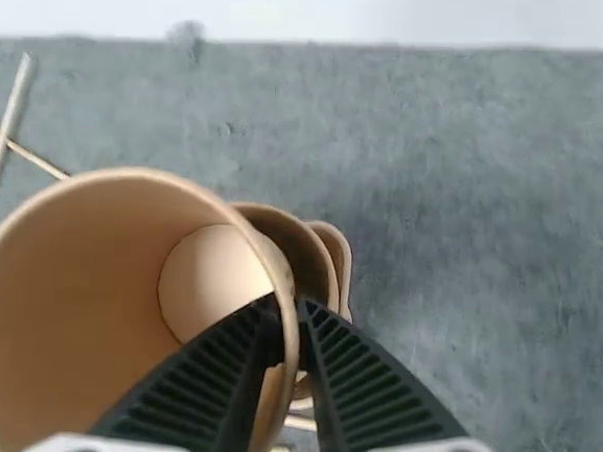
Question: distance camera point (21, 391)
A) 4 centimeters B) 14 centimeters C) 6 centimeters D) 9 centimeters
Answer: B

Question: How far does the camera sit from point (169, 81)?
A) 45 centimeters B) 27 centimeters C) 10 centimeters D) 16 centimeters
Answer: A

Question: How far does point (180, 51) lie from the point of view of this shot?
A) 99 centimeters B) 215 centimeters C) 46 centimeters D) 467 centimeters
Answer: C

Question: Depth estimate for point (85, 290), please.
A) 17 centimeters B) 38 centimeters
Answer: A

Question: depth from camera for point (315, 16)
A) 20 centimeters B) 10 centimeters C) 5 centimeters D) 42 centimeters
Answer: D

Question: Compute the depth of point (59, 69) in camera coordinates.
A) 24 centimeters B) 12 centimeters C) 6 centimeters D) 47 centimeters
Answer: D

Question: Please tell me the depth of point (329, 38) as seen from the camera.
A) 10 centimeters B) 44 centimeters C) 16 centimeters D) 27 centimeters
Answer: B

